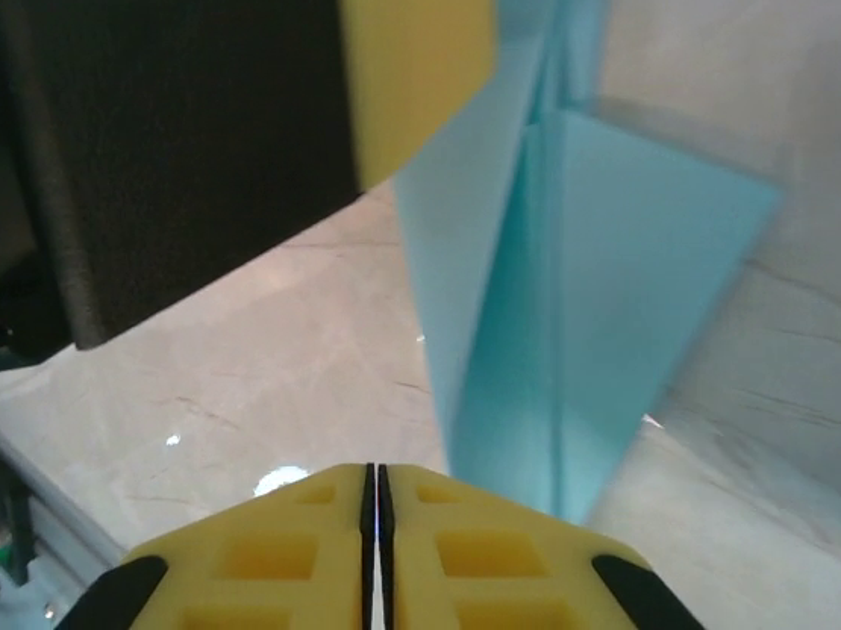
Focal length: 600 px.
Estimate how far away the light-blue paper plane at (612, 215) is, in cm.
11.0
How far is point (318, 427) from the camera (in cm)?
16.2
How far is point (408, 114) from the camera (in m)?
0.070
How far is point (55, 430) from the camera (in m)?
0.282
